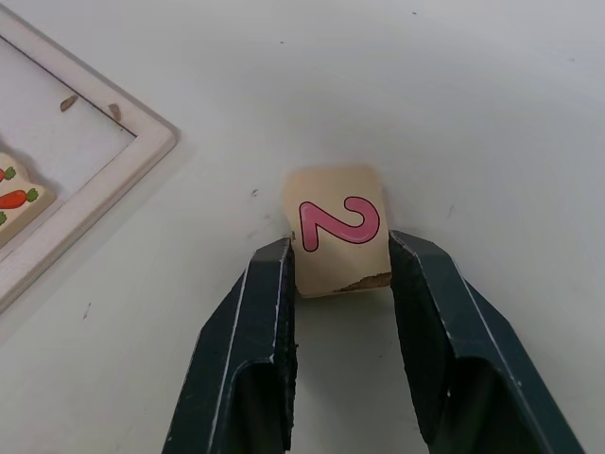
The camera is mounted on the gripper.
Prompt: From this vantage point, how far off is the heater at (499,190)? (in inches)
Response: No heater in this image.

Prompt: Can you tell how far the small square pale-wood tile at (338,230) is from the camera? (in inches)
Response: Approximately 3.9 inches.

